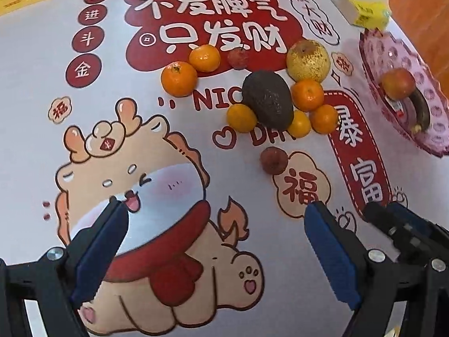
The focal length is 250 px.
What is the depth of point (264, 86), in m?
0.275
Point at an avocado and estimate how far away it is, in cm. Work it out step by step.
Location: (264, 90)
Edge pixels: (249, 74), (291, 123)
Apparent size = √((291 − 249)² + (123 − 74)²) = 65 px
Physical size ≈ 7.6 cm
Distance = focal length × physical size / apparent size = 250 × 7.6 / 65 = 29.2 cm
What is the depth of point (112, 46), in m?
0.328
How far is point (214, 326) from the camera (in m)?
0.199
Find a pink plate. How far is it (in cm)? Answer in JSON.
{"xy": [384, 54], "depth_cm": 39.4}
